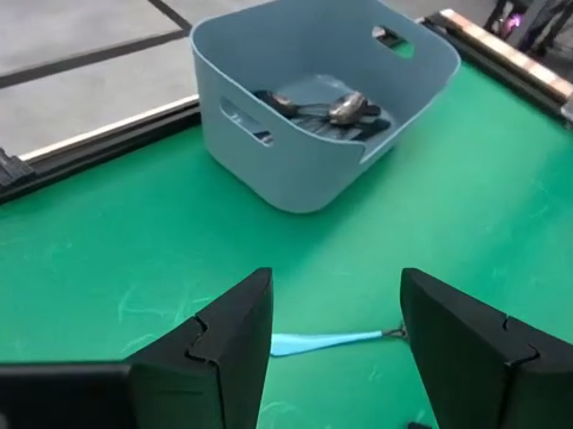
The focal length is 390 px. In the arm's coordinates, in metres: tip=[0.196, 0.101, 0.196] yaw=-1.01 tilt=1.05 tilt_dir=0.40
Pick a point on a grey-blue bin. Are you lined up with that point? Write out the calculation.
Grey-blue bin: at (296, 48)
Going straight down, the gripper lands at: (240, 425)
Gap right in the image ≈ 0.019 m
Gap up in the image ≈ 0.398 m
Image right, in the arm's axes = (cos(yaw), sin(yaw)) = (cos(-1.01), sin(-1.01)) = (0.532, -0.847)
Image up, in the arm's axes = (-sin(yaw), cos(yaw)) = (0.847, 0.532)
Move = gap right × image right + gap up × image up = 0.019 × (0.532, -0.847) + 0.398 × (0.847, 0.532) = (0.347, 0.196) m
Target = tip + move = (0.196, 0.101) + (0.347, 0.196) = (0.543, 0.297) m
Length of the move = √(0.347² + 0.196²) = 0.399 m
Lined up (within 0.02 m)? 0.399 ≥ 0.02, so no
